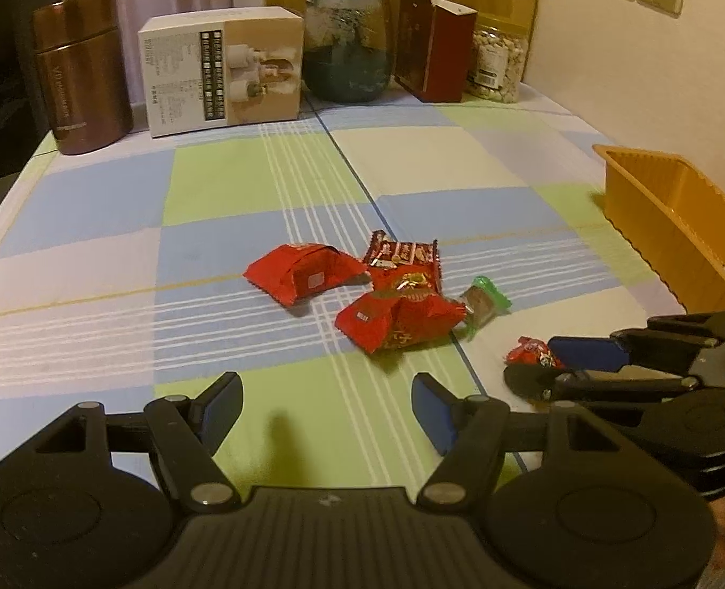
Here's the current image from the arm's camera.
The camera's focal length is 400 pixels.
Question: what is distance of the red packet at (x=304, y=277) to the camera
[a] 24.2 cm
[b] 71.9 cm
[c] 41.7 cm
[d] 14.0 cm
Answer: a

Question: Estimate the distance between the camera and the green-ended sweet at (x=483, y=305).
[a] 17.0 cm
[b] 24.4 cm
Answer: b

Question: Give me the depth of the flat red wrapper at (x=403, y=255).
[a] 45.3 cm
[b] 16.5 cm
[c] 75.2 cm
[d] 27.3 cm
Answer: d

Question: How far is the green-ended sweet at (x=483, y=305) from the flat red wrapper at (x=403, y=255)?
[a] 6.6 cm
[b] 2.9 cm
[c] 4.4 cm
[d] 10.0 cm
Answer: a

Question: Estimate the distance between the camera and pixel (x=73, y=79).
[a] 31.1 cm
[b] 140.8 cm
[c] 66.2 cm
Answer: a

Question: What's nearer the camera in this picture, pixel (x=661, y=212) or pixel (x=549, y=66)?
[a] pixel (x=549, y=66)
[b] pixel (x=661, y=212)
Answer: b

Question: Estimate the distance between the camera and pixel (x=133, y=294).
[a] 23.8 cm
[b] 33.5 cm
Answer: a

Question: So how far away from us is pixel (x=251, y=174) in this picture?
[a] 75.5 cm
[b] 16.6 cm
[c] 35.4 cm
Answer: c

